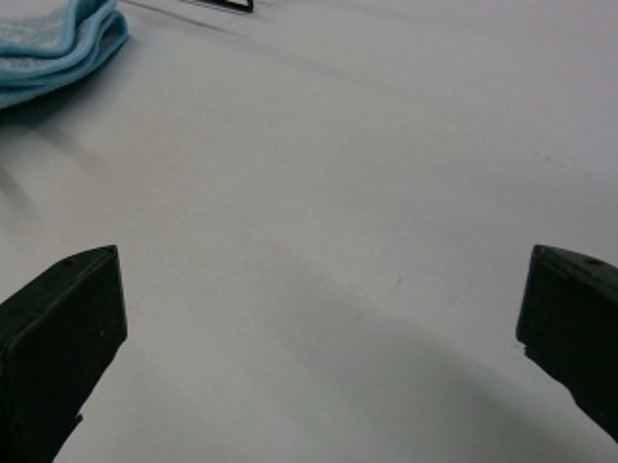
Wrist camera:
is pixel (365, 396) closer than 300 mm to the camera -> Yes
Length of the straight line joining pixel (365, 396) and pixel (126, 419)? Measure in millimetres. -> 81 mm
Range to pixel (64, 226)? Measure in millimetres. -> 204 mm
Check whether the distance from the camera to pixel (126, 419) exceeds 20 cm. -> No
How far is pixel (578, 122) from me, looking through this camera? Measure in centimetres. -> 18.1 cm
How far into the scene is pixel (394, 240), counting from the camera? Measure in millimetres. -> 162 mm
